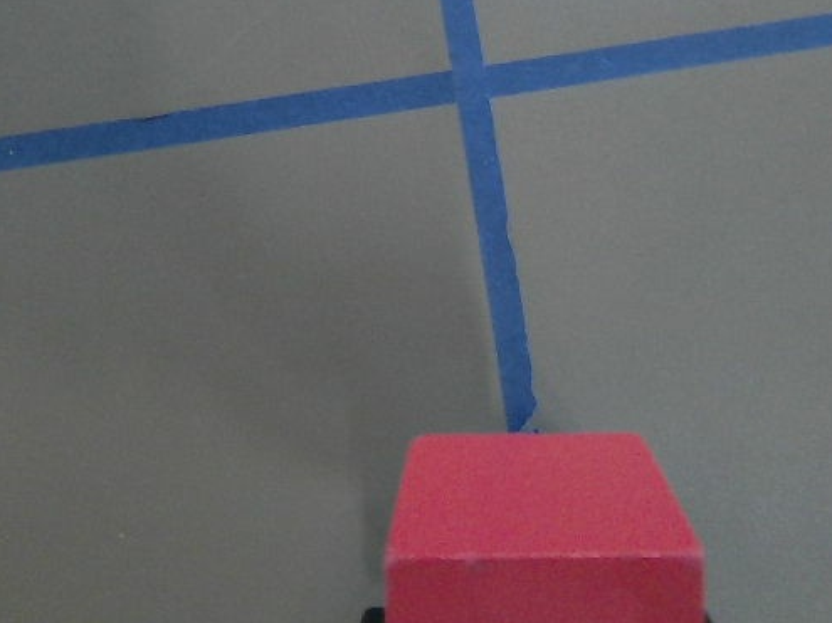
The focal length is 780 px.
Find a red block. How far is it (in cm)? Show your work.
Location: (518, 528)
Edges: (392, 528), (691, 528)
Size in pixels = 691 - 392 = 299 px
True size: about 5.4 cm
Depth = focal length * true size / size in pixels = 780 * 5.4 / 299 = 14.1 cm
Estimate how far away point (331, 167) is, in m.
0.233
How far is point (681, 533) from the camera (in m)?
0.141
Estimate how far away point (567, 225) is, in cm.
23.6
